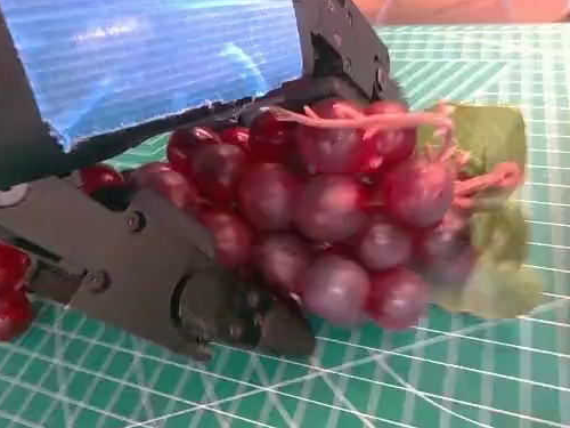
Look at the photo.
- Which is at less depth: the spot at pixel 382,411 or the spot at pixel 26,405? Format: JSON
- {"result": "spot at pixel 382,411"}
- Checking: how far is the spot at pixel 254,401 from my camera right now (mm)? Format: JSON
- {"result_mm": 124}
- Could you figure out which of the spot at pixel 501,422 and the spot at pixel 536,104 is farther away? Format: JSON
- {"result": "spot at pixel 536,104"}
